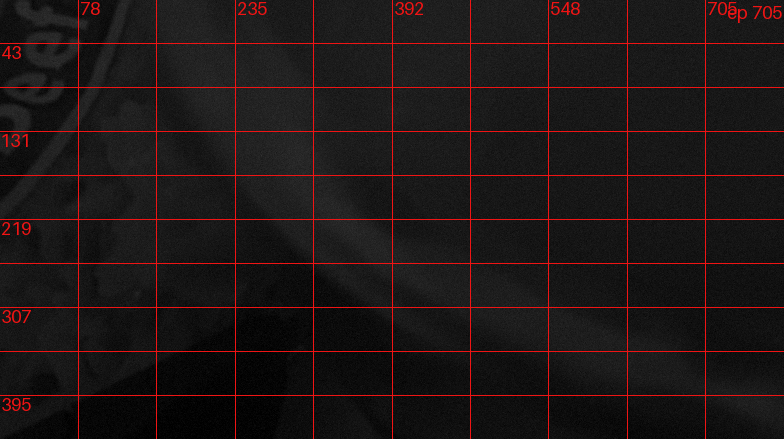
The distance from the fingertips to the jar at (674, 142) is 74 mm.
